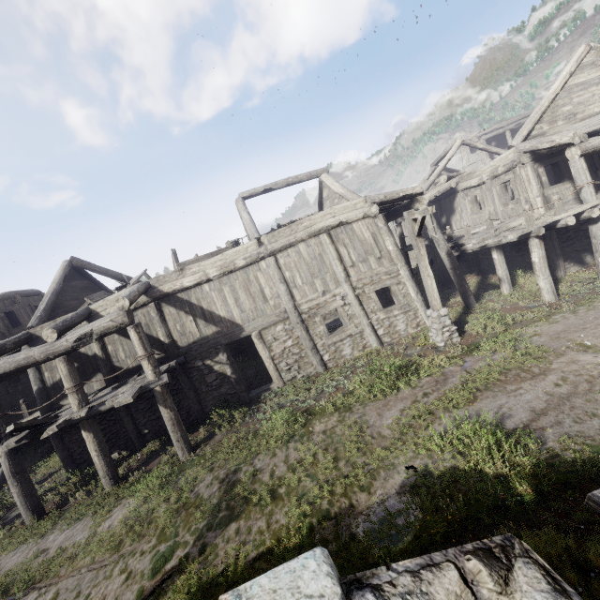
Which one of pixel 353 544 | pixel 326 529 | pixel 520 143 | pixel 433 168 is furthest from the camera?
pixel 433 168

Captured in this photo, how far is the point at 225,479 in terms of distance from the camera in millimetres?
7516

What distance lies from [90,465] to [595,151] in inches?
860

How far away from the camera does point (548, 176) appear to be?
2173cm

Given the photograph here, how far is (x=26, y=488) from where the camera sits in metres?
8.90

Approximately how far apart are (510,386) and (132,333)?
1030 centimetres

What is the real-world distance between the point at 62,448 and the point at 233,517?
8679 millimetres

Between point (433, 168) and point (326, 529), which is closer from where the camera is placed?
point (326, 529)

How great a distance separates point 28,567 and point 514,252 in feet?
67.8

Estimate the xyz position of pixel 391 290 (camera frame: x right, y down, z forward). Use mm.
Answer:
(3801, -409, 12477)

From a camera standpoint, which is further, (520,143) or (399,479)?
(520,143)

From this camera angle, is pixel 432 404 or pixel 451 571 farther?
pixel 432 404

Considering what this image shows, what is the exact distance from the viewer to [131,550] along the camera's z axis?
639cm

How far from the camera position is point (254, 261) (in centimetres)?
1170

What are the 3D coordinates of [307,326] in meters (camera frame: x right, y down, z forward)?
(0.32, 1.07, 11.98)

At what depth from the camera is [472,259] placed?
1792 centimetres

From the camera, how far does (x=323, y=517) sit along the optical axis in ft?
17.5

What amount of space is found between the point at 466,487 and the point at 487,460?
662 mm

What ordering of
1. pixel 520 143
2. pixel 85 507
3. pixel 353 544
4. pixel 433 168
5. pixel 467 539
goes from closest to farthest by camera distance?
pixel 467 539 < pixel 353 544 < pixel 85 507 < pixel 520 143 < pixel 433 168

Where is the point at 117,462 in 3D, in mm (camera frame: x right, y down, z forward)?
(-6553, 5845, 10781)

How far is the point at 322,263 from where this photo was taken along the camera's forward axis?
474 inches

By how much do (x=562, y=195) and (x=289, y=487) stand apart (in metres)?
15.9

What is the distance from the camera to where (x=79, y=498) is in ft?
30.8
